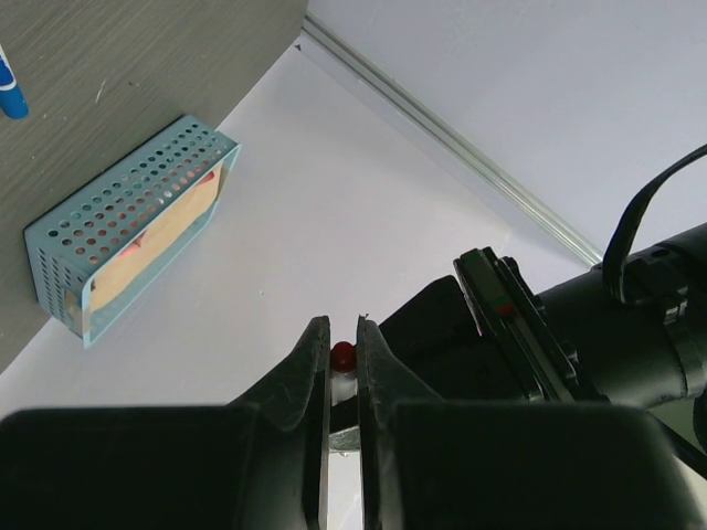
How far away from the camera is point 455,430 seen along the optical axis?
0.03m

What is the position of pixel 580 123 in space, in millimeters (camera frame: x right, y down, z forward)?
(391, -247, 721)

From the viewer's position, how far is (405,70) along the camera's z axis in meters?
0.83

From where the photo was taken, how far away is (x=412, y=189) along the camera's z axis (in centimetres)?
88.9

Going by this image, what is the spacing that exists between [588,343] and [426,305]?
0.06m

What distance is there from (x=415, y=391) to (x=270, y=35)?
2.412 feet

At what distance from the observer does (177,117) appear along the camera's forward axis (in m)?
0.58

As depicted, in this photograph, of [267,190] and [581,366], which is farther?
[267,190]

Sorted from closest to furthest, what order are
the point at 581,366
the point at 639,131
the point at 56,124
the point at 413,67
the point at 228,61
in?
1. the point at 581,366
2. the point at 56,124
3. the point at 228,61
4. the point at 639,131
5. the point at 413,67

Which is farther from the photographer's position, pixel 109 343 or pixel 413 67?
pixel 413 67

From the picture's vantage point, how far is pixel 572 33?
609mm

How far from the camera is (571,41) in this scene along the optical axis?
0.62 meters

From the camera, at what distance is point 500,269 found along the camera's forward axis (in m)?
0.16

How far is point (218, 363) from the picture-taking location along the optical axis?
2.385 ft

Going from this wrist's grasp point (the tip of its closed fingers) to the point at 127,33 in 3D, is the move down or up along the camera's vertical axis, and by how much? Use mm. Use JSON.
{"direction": "up", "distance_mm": 224}

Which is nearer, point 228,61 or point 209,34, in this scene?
point 209,34

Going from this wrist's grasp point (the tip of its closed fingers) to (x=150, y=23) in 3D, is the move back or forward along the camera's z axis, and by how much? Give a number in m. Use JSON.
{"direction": "forward", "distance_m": 0.245}

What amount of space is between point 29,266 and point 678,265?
58.1 cm

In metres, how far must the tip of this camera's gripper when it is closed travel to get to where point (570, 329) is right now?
0.08

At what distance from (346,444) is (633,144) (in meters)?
0.76

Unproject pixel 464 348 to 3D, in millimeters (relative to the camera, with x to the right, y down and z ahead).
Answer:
(39, 26, 146)

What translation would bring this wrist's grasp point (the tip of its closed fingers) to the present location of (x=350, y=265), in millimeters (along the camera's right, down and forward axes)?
(8, -26, 674)

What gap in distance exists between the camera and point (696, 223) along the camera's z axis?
0.76m

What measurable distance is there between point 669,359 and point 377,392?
12.6cm

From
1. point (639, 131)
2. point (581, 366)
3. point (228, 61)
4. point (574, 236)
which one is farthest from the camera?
point (574, 236)

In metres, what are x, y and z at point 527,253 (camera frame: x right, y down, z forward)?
(0.391, -0.036, 0.940)

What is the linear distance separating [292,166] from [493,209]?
444 millimetres
